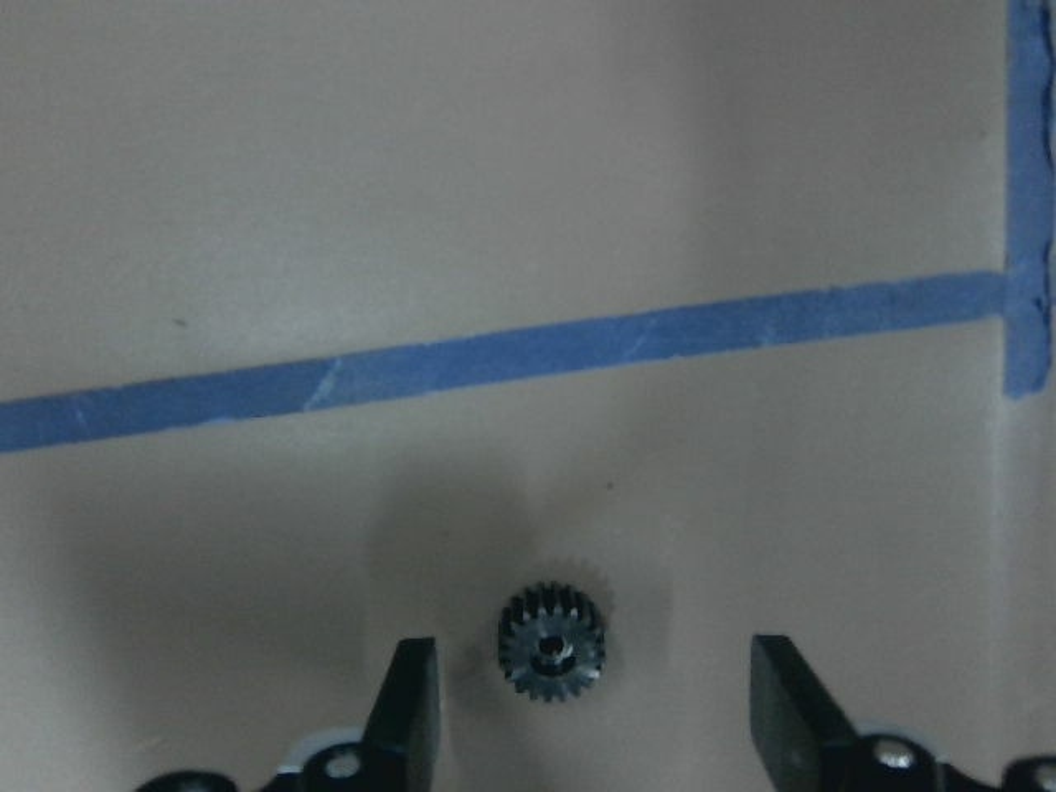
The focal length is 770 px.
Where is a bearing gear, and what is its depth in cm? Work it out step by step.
Location: (551, 631)
Endpoints: (551, 583), (551, 700)
Size in pixels = 700 − 583 = 117 px
True size ≈ 2.4 cm
Depth = focal length × true size ÷ size in pixels = 770 × 2.4 ÷ 117 = 15.8 cm
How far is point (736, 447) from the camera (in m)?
0.157
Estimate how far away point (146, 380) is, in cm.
14.9
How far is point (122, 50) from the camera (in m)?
0.136
